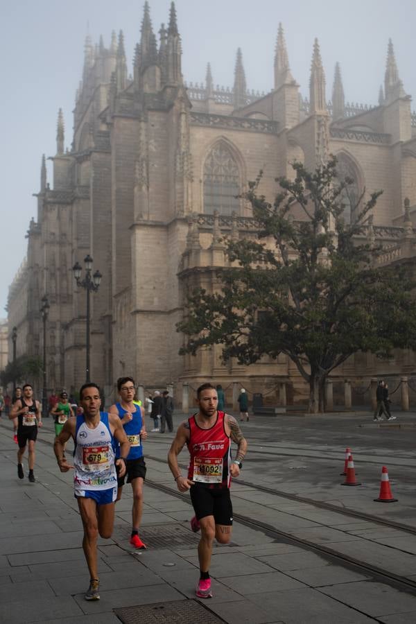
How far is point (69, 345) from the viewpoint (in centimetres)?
5866

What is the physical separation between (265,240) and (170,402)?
58.2ft

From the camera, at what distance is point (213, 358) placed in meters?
37.6

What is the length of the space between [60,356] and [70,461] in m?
50.3

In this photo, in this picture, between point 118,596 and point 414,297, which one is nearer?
point 118,596

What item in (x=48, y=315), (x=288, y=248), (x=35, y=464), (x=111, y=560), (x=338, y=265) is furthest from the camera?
(x=48, y=315)

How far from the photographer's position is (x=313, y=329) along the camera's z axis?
2780 centimetres

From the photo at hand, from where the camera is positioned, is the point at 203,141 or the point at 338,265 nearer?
the point at 338,265

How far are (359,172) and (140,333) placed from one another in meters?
18.1

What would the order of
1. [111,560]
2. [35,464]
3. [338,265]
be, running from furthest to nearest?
[338,265] → [35,464] → [111,560]

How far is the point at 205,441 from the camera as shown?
5551 millimetres

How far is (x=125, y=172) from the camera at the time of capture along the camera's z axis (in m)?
46.6

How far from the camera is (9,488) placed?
11047 mm

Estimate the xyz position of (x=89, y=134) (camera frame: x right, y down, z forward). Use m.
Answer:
(-9.78, -14.71, 63.59)

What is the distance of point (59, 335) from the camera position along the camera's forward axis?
64.4 m

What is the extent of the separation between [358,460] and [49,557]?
8.34m

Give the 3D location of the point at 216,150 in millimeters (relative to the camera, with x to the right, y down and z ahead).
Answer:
(523, -9767, 46375)

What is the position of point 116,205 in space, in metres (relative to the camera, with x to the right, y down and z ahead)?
(-5.54, -6.42, 46.38)

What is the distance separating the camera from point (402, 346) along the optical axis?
28.0 metres

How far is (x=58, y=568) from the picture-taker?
6.14m

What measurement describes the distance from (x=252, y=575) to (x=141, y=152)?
38.3 m

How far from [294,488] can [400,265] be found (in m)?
24.4

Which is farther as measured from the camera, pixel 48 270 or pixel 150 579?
pixel 48 270
